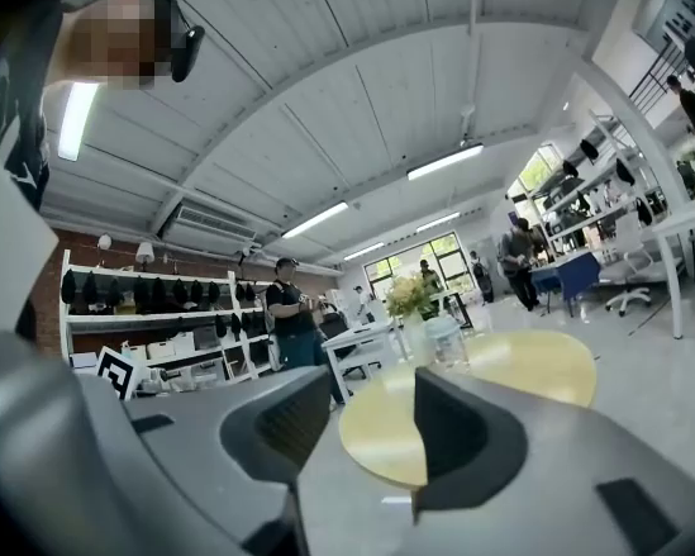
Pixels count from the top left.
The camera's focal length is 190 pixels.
Question: How far into the scene is the spot at [247, 260], counting from the camera? Answer in a sentence.
Answer: The distance between the lens and the spot at [247, 260] is 3.66 metres.

Question: Report the point-to-point distance between the spot at [472, 296] and the spot at [247, 260]. Answer in a sentence.
Answer: Measured in 3D, the distance from the spot at [472, 296] to the spot at [247, 260] is 5.81 metres.

Question: Is the spot at [290, 305] in excess of 5 metres from the lens?
Answer: No.

Question: How far from the camera would you say the spot at [472, 296] is? Answer in a sentence.
Answer: The z-distance from the camera to the spot at [472, 296] is 4.79 metres.

Question: What's the camera depth reading for the spot at [239, 189]? Answer in a sentence.
Answer: Seen from the camera, the spot at [239, 189] lies at a depth of 2.35 metres.

Question: How far back from the lens is the spot at [462, 261]? Answer in a sentence.
Answer: The camera is separated from the spot at [462, 261] by 4.65 metres.

Question: The spot at [494, 362] — depth? Answer in a sentence.
Answer: The spot at [494, 362] has a depth from the camera of 0.39 metres.

Question: Find out if the spot at [255, 305] is farther than 2 metres from the camera
Answer: Yes.

